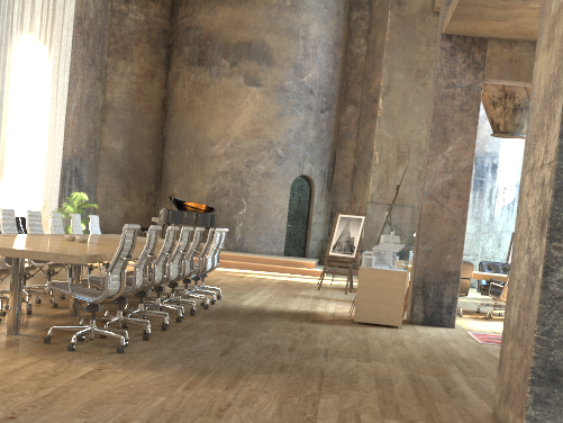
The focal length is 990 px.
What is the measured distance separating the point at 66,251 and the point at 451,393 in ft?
10.4

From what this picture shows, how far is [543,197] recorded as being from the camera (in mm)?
5818

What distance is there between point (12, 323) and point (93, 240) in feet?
10.0

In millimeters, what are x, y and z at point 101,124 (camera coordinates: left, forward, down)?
(4941, 27427, -2365)

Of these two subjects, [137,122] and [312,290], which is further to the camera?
[137,122]

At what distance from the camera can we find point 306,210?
1096 inches

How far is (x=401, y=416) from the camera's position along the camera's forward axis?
20.3 feet

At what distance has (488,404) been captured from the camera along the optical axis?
7.02 metres

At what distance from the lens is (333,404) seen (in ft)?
20.9

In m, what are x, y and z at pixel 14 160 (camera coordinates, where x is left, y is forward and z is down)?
(5.37, 19.95, -1.01)

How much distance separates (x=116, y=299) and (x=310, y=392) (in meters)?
2.63

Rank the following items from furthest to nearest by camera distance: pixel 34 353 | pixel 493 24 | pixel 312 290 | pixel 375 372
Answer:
pixel 312 290
pixel 493 24
pixel 375 372
pixel 34 353

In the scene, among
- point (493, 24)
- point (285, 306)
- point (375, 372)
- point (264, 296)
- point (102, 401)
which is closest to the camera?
point (102, 401)

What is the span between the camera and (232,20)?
27122 mm

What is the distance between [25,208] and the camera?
20965 mm

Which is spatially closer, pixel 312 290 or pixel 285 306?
pixel 285 306

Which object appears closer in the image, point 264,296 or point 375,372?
point 375,372

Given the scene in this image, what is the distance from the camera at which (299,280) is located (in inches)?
850

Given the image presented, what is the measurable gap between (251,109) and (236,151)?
1.18 meters

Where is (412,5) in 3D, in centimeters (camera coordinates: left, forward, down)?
(-263, 2028, -410)

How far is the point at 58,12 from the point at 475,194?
38.3 ft

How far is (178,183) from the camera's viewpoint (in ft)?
91.0

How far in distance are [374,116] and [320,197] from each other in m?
2.68
